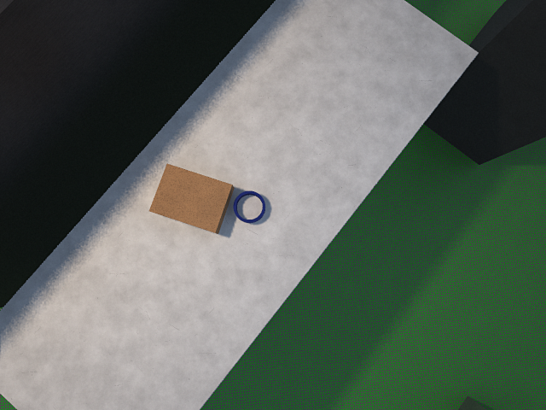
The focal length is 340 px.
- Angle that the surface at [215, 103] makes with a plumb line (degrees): 90°
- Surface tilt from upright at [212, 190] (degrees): 90°
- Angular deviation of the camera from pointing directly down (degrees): 8°
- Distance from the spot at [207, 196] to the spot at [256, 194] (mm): 138 mm
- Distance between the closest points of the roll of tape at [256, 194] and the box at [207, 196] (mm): 16 mm
